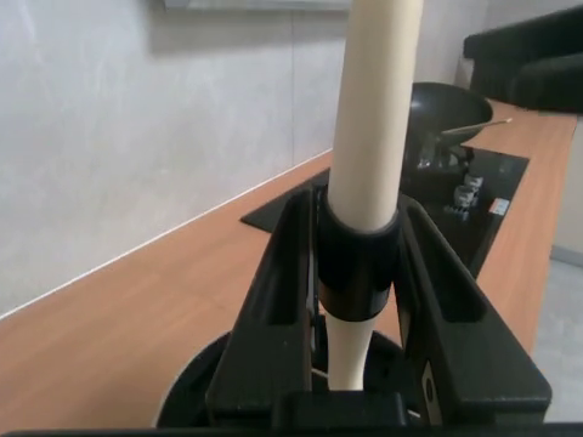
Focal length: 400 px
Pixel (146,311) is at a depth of 0.552 metres.
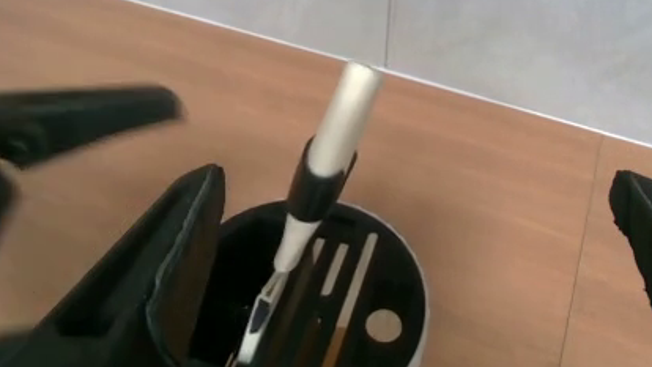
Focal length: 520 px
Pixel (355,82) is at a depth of 0.182 metres.
